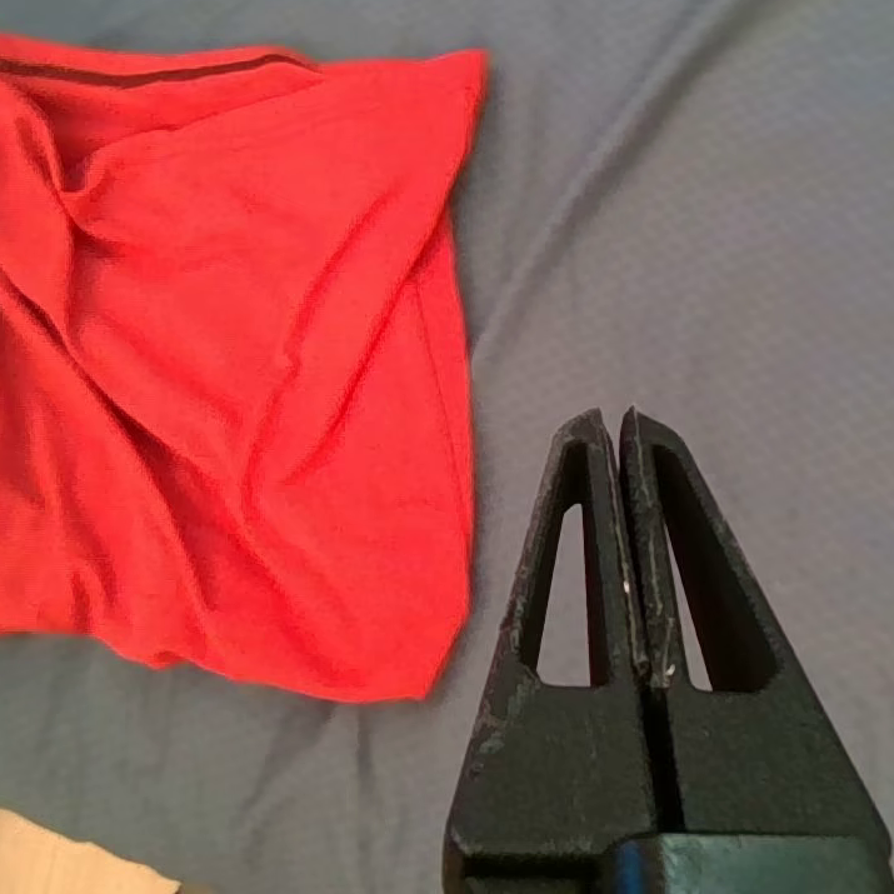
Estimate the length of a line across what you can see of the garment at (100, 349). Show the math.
Real size ~ 29.0 cm
Edges: (76, 633), (127, 54)
Size in pixels = sqrt((127 - 76)**2 + (633 - 54)**2) = 581 px
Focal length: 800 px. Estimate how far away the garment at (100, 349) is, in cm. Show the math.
Distance from the camera = focal length * real size / size in pixels = 800 * 29.0 / 581 = 39.9 cm
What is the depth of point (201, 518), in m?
0.365
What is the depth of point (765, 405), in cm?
29.7
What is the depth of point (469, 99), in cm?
36.0
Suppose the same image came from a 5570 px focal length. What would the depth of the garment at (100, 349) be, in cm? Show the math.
Distance from the camera = focal length * real size / size in pixels = 5570 * 29.0 / 581 = 278.0 cm
